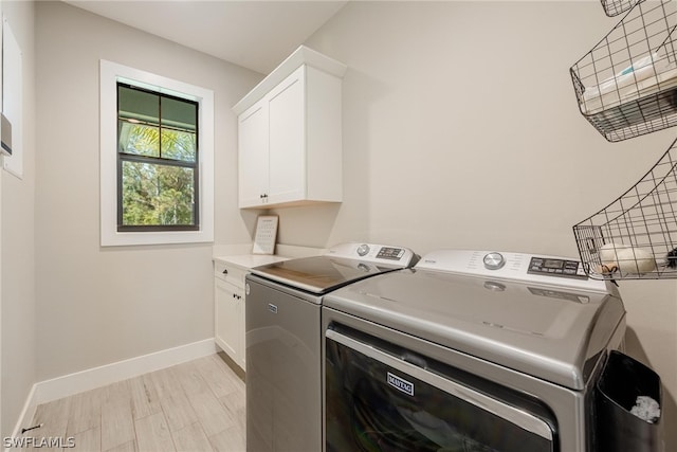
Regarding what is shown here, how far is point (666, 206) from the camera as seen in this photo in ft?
2.72

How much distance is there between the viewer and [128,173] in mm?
2254

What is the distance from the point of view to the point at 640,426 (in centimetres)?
45

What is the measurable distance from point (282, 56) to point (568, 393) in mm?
2912

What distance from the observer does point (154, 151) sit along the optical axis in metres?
2.38

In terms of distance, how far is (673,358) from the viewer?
828 mm

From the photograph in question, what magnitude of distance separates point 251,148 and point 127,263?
134 cm

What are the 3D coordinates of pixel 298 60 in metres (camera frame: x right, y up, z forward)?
(-0.25, 1.03, 1.74)

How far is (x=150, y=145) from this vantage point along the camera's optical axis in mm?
2369

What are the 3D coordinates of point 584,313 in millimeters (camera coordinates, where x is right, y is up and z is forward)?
(550, -196, 624)

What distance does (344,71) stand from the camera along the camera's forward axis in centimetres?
191

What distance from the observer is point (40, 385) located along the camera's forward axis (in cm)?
186

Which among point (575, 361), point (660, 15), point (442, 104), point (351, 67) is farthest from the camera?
point (351, 67)

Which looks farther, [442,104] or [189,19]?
[189,19]

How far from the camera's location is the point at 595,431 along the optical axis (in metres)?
0.49

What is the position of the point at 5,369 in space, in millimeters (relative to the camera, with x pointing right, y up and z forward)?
(-1560, -675, 1309)

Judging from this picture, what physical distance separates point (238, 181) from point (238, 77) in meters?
1.02

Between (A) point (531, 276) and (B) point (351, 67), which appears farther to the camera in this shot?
(B) point (351, 67)

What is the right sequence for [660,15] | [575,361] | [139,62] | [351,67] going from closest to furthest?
[575,361]
[660,15]
[351,67]
[139,62]

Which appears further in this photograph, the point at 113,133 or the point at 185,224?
the point at 185,224

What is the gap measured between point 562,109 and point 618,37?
236 millimetres

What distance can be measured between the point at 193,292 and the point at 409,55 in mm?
2466

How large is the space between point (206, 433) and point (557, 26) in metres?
2.56
